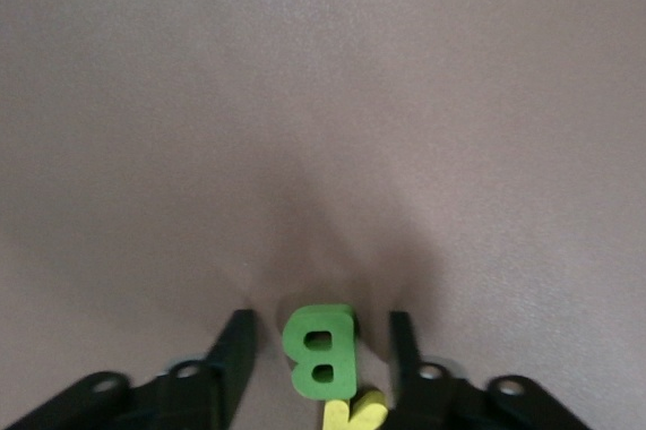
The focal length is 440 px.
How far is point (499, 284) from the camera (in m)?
0.151
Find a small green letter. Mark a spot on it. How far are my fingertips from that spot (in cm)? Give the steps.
Where the fingertips would meet: at (318, 349), depth: about 16.4 cm
Small green letter: at (318, 334), depth: about 15.4 cm
Forward = object depth - fingertip depth = 15.4 - 16.4 = -1.0 cm
Right of the fingertips: about 0.0 cm
Down from the fingertips: about -0.9 cm
Total distance = sqrt(forward^2 + right^2 + down^2) = sqrt((-1.0)^2 + 0.0^2 + (-0.9)^2) = 1.3 cm
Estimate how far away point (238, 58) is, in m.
0.149
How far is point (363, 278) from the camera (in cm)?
15.4
